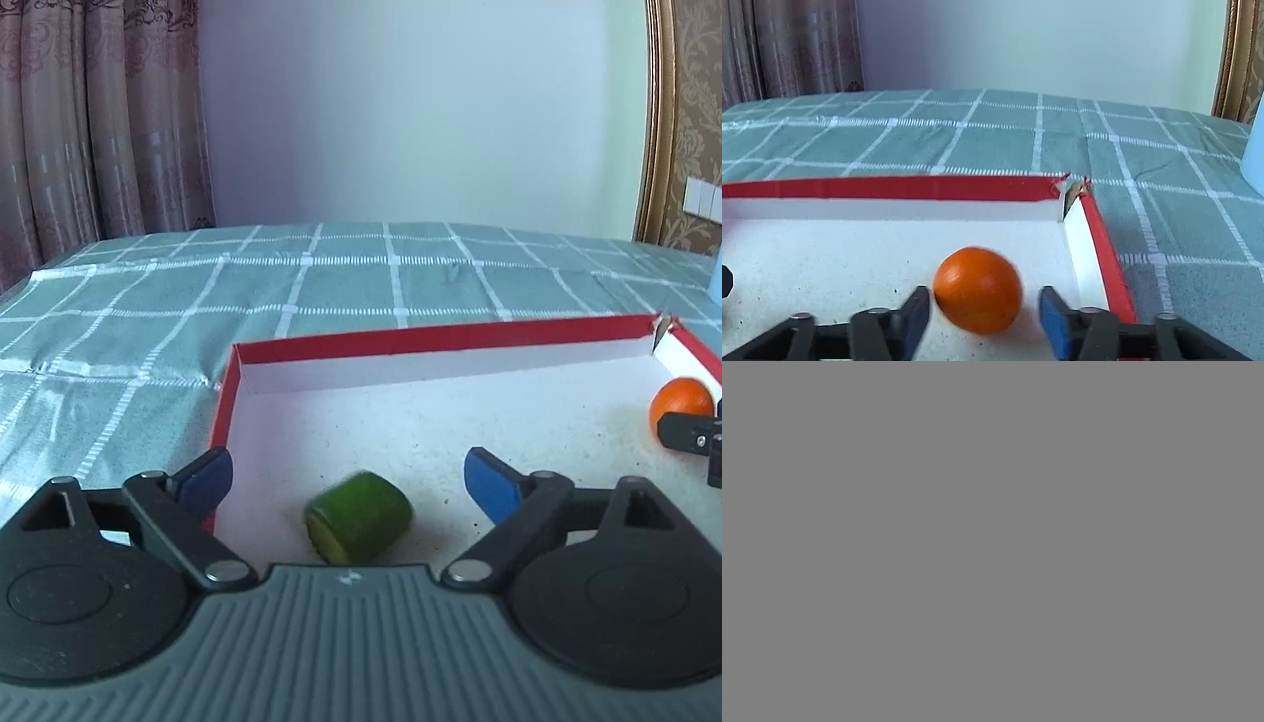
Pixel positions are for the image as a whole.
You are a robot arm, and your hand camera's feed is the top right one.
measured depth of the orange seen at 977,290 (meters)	0.13
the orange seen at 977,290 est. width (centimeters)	4
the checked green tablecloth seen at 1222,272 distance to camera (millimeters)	205
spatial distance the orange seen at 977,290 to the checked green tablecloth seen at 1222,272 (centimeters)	19
